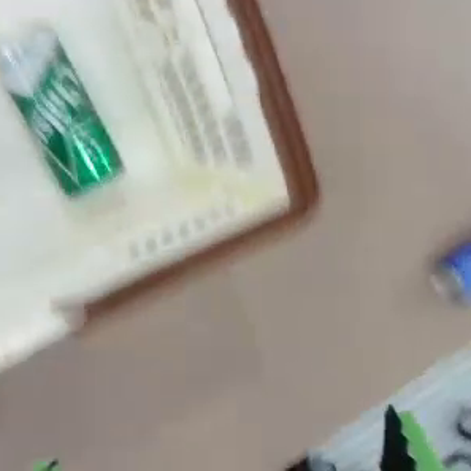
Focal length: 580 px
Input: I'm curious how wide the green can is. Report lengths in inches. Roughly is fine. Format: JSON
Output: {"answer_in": 2}
